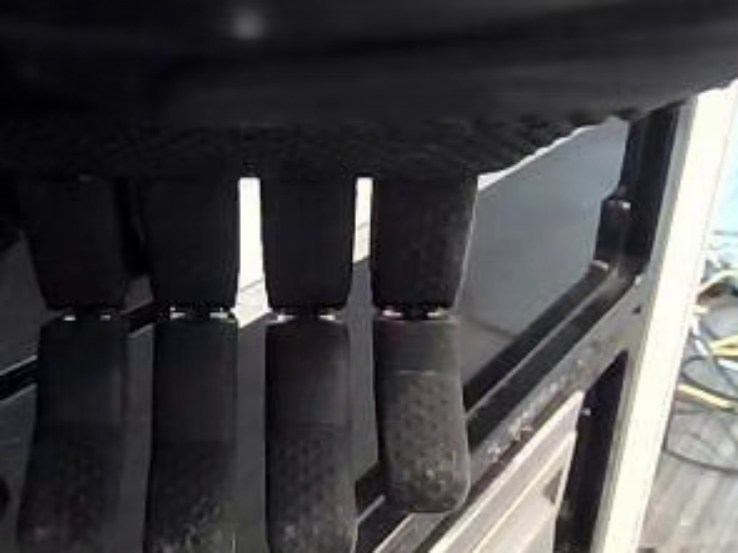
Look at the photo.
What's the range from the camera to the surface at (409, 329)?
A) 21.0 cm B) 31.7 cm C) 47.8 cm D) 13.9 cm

D

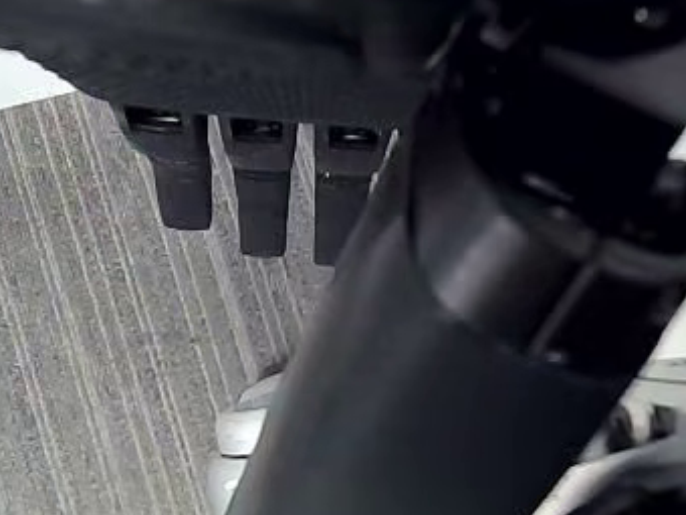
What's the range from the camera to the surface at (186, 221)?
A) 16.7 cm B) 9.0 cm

A

